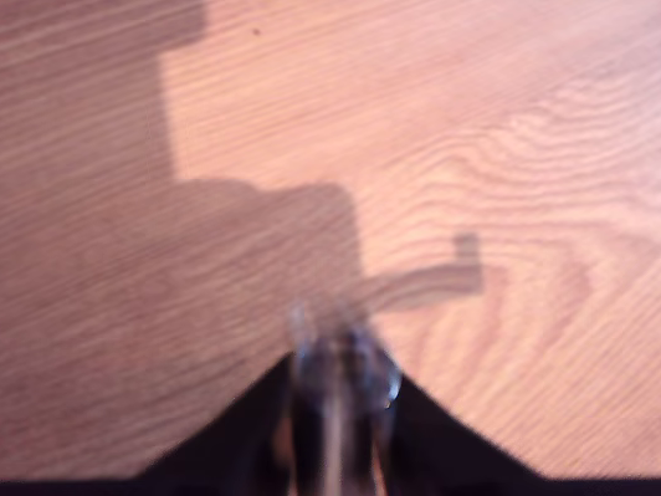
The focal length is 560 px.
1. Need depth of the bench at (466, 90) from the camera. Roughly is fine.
17cm
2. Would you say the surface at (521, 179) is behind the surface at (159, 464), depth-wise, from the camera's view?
yes
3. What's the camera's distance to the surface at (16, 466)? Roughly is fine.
13cm
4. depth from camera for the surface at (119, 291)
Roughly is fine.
14cm
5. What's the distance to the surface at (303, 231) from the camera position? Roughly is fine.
15cm
